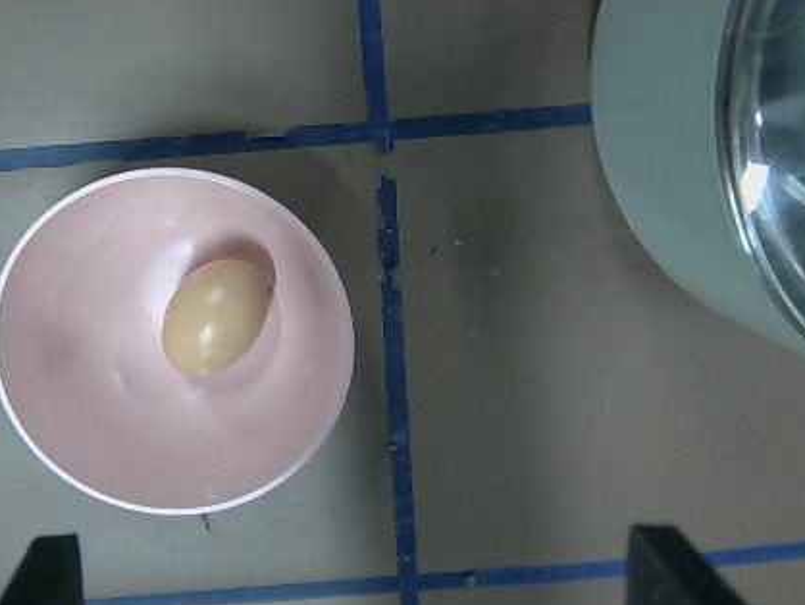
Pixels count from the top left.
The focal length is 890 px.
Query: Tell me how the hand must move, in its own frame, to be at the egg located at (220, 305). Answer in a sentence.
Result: That's 3.7 cm to the left, 0.3 cm up and 22.0 cm forward.
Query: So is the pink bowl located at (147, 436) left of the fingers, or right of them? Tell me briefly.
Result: Left, no doubt.
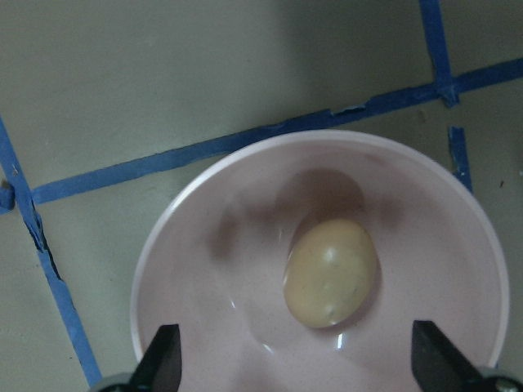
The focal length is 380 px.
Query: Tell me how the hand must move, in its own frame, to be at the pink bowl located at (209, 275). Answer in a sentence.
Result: That's 4.1 cm to the left, 1.3 cm up and 3.7 cm forward.
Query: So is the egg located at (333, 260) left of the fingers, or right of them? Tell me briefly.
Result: Right, no doubt.
